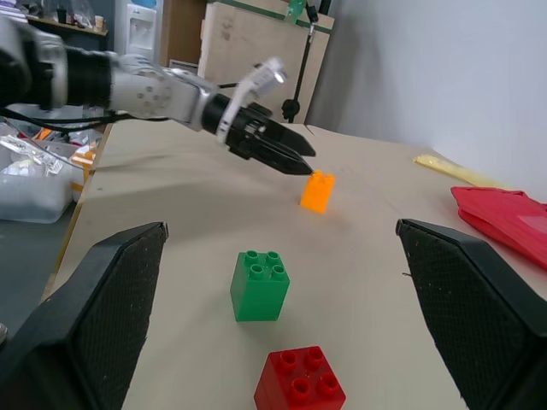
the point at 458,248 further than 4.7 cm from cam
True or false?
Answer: true
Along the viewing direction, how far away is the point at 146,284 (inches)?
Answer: about 3.4 in
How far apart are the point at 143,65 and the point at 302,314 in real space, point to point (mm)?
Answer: about 289 mm
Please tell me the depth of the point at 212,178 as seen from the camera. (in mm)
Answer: about 425 mm
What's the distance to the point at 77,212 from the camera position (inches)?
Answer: about 11.8 in
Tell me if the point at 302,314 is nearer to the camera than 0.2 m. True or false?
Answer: false
